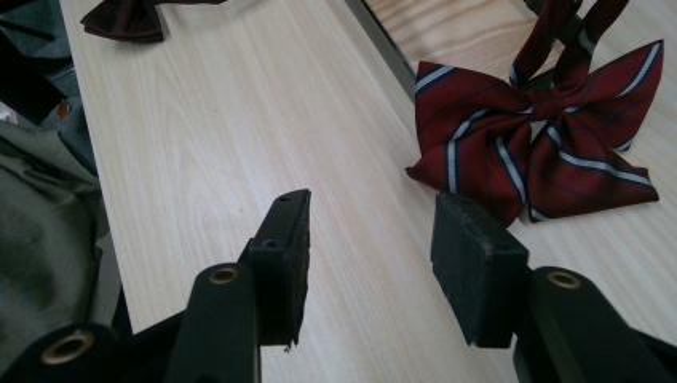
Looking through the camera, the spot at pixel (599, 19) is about 0.146 m away.
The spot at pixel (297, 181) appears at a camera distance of 0.231 m.
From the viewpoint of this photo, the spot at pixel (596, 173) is 0.184 m away.
